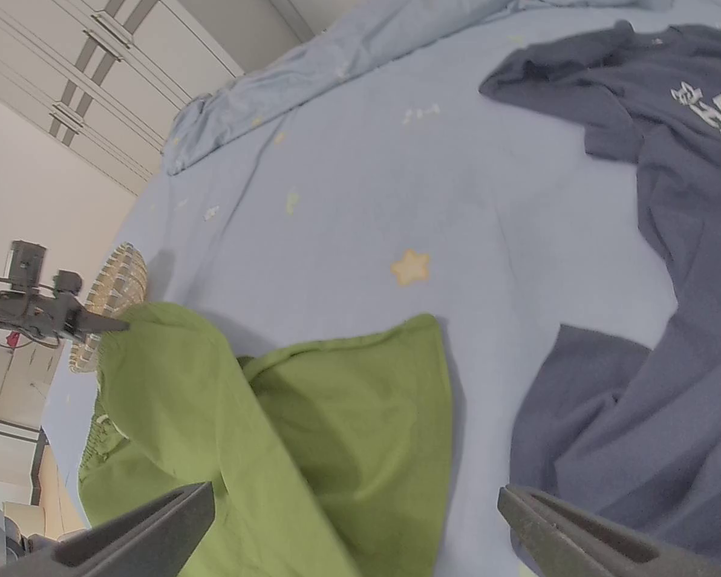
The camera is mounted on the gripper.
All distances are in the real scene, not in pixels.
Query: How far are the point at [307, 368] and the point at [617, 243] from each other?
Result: 245 mm
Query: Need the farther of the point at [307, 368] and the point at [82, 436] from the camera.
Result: The point at [82, 436]
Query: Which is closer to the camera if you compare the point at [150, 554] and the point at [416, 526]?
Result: The point at [150, 554]
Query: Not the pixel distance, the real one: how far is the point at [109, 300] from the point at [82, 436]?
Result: 314 mm
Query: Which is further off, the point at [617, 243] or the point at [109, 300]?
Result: The point at [109, 300]
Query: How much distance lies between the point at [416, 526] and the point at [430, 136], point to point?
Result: 368 mm
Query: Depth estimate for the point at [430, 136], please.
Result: 340 mm
